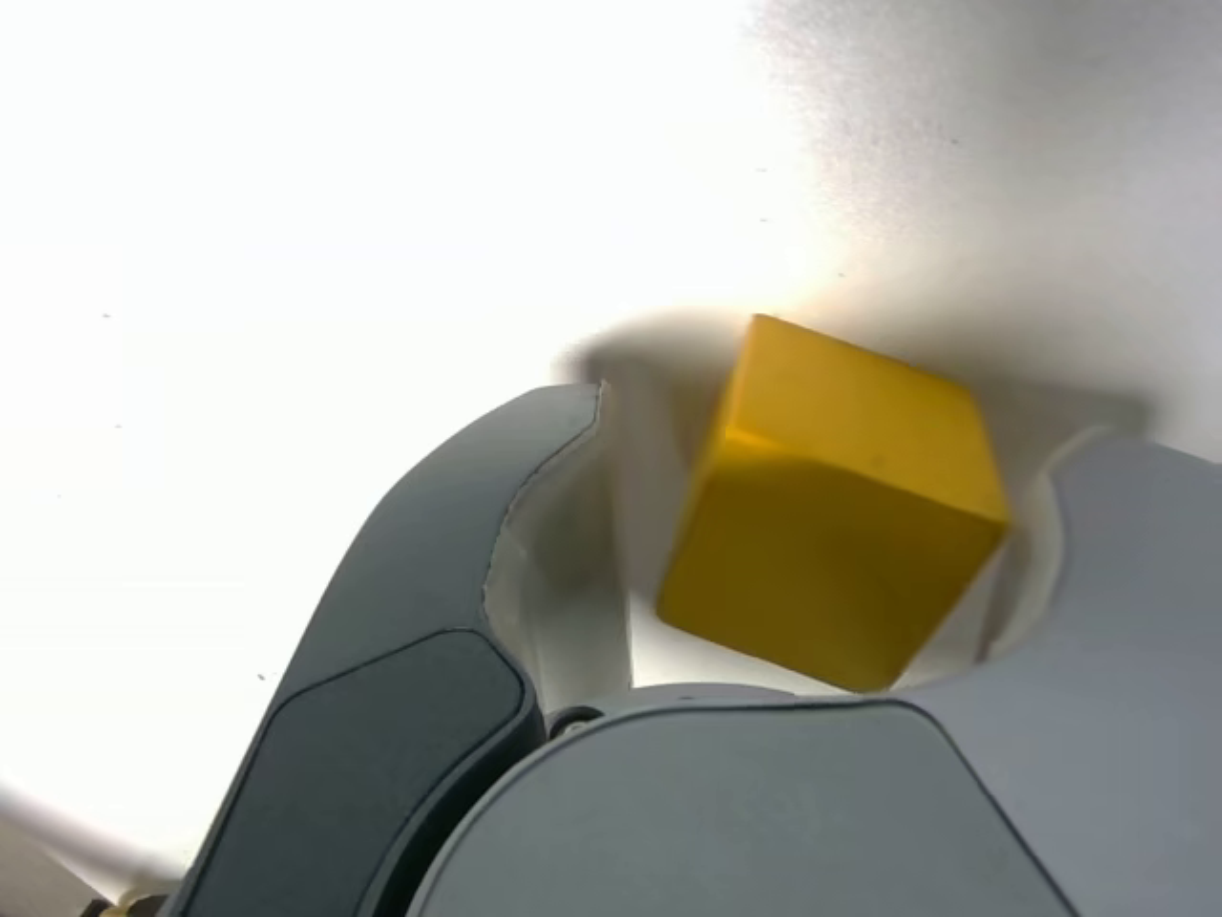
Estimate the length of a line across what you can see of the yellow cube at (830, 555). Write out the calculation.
Actual size ≈ 5.4 cm
Opposite edges: (790, 668), (900, 364)
Apparent size = √((900 − 790)² + (668 − 364)²) = 323 px
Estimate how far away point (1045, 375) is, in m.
0.125
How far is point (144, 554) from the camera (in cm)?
22.1
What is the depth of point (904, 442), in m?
0.108
